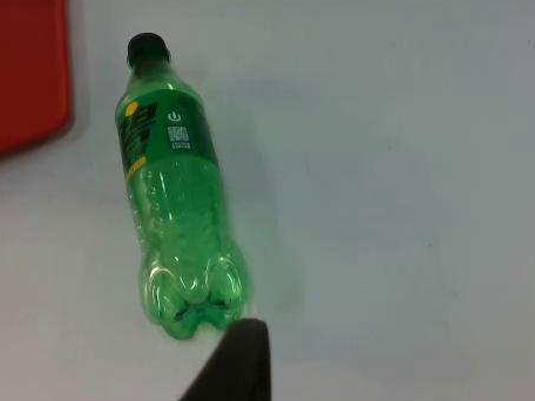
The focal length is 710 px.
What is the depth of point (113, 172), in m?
0.510
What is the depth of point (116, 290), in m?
0.450
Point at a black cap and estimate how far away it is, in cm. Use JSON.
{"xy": [147, 48], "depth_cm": 53.1}
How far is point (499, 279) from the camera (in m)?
0.448
